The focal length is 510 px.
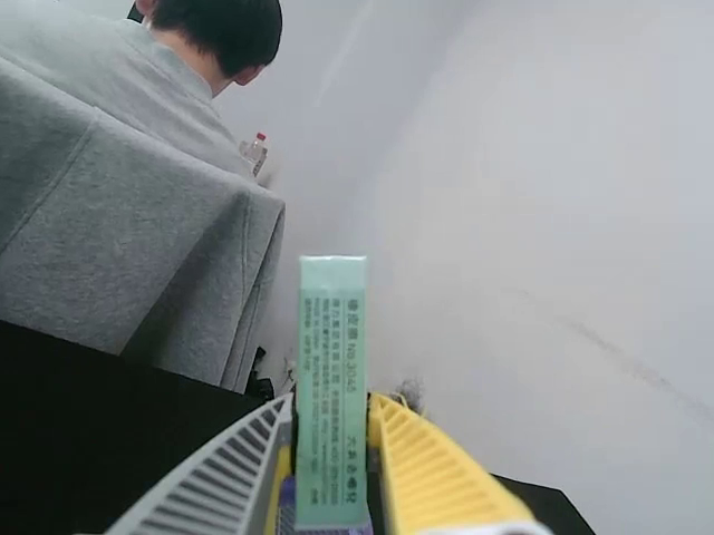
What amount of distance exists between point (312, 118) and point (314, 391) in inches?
66.46

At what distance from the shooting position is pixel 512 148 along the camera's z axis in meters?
1.14

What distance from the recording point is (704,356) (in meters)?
0.67

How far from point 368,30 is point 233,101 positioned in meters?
0.53

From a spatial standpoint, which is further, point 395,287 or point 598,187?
point 395,287

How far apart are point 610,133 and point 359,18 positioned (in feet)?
3.37

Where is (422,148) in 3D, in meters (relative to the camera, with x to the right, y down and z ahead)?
(0.219, -0.322, 1.428)

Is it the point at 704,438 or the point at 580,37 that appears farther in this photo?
the point at 580,37

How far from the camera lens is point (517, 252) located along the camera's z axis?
1.01 metres

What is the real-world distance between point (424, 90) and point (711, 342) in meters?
1.09

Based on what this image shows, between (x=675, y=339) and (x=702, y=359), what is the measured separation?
45 mm

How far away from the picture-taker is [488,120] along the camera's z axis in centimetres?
124.4

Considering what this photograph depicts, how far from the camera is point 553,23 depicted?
3.907 ft

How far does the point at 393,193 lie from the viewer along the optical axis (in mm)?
1461

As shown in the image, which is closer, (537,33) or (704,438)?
(704,438)

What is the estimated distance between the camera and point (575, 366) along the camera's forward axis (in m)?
0.82

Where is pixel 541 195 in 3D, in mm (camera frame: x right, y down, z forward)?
(393, -135, 1015)

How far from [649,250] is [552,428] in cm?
31.7

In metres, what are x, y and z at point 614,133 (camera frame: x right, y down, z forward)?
(0.493, -0.238, 0.933)

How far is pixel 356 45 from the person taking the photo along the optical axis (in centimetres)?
168.2

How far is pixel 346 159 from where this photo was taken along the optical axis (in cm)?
170.4

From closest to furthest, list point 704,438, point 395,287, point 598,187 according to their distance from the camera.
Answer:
point 704,438
point 598,187
point 395,287

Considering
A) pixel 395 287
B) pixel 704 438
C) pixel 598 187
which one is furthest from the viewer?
pixel 395 287
